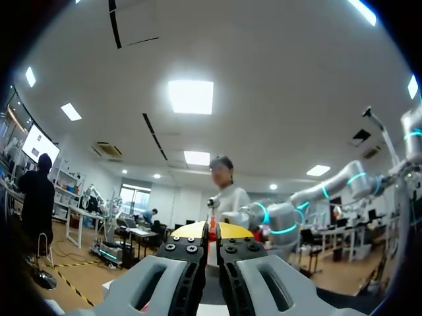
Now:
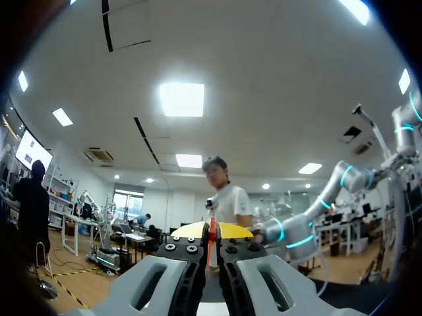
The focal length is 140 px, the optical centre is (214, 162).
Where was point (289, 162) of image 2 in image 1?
[297, 163]
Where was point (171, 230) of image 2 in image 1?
[175, 227]
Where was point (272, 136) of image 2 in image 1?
[281, 136]
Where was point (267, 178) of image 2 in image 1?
[274, 178]
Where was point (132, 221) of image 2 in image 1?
[137, 216]
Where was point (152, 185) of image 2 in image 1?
[160, 181]
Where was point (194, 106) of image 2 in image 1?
[203, 103]
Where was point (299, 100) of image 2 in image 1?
[309, 100]
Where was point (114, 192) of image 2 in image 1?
[121, 187]
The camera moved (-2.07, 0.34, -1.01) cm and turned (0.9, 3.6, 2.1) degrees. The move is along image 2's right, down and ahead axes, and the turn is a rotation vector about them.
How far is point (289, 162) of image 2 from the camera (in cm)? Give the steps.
In image 1: (297, 163)
Lens distortion: too large to triangulate
Depth ≈ 338.8 cm
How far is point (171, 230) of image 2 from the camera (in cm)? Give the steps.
In image 1: (175, 227)
Lens distortion: too large to triangulate
Depth ≈ 398.1 cm
